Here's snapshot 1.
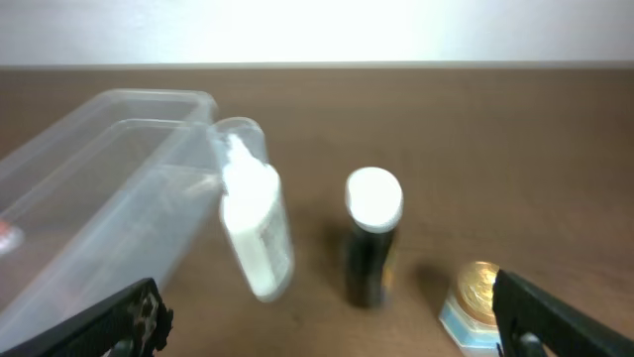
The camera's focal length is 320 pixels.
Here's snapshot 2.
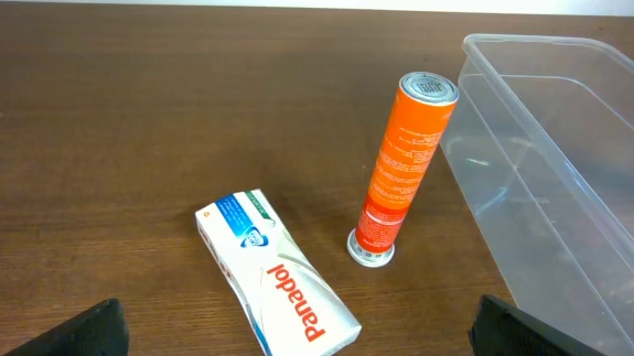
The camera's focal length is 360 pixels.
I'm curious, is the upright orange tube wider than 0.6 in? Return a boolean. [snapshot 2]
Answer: True
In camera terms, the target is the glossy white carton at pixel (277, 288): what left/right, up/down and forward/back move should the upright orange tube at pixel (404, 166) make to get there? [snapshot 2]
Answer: 2.6 in left, then 2.7 in down, then 0.9 in forward.
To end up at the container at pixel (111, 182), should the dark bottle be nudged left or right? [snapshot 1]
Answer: Left.
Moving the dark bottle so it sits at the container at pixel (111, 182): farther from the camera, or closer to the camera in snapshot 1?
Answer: Farther.
